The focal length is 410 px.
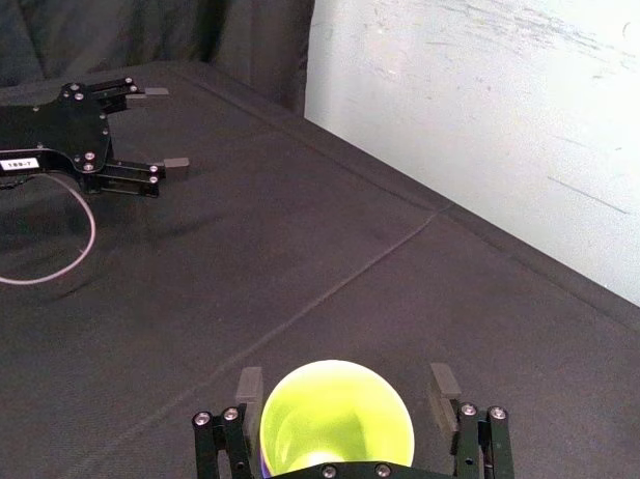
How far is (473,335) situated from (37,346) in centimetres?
34.0

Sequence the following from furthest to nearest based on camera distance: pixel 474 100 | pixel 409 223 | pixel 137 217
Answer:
pixel 474 100, pixel 409 223, pixel 137 217

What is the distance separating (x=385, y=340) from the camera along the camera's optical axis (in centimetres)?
33.0

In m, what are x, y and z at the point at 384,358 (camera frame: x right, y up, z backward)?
(0.050, -0.093, -0.317)

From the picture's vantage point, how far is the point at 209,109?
61.8 centimetres

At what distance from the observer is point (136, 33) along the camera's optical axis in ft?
2.311

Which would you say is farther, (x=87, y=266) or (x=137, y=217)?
(x=137, y=217)

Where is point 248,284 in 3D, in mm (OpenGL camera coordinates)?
(-64, -40, -363)

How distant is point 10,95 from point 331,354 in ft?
2.011

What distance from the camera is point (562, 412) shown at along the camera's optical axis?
0.296 meters

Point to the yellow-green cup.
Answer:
(336, 421)

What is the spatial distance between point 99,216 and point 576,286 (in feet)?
1.572

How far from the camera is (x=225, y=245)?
397 millimetres

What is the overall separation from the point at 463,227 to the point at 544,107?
0.309 metres

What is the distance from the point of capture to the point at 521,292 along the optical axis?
383mm

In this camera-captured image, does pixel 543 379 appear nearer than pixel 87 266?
Yes

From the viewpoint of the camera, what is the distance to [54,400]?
0.880 ft

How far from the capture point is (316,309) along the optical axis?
1.142 ft
